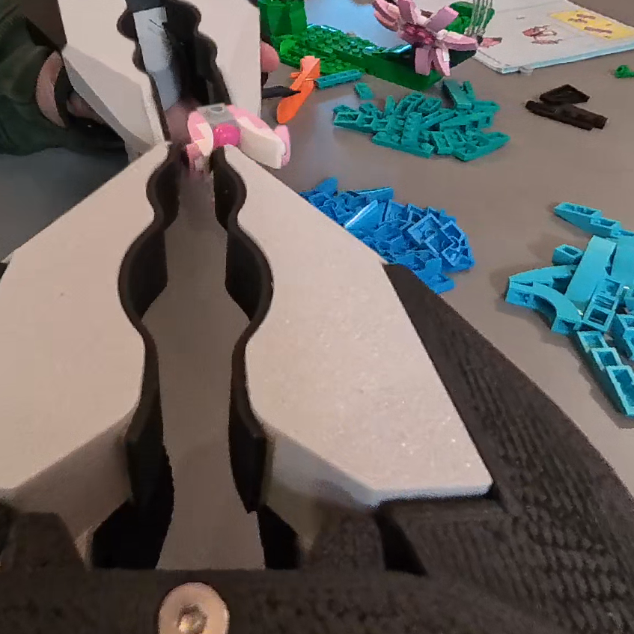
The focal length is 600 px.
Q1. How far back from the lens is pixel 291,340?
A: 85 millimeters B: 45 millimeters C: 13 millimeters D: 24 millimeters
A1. A

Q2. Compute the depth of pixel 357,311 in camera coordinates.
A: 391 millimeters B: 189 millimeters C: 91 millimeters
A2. C

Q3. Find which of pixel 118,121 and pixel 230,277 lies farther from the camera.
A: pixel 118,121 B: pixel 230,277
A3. A

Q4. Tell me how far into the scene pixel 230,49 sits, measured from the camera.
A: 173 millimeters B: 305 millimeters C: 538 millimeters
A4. A

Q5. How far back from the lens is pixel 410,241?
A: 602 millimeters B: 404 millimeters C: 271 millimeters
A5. C

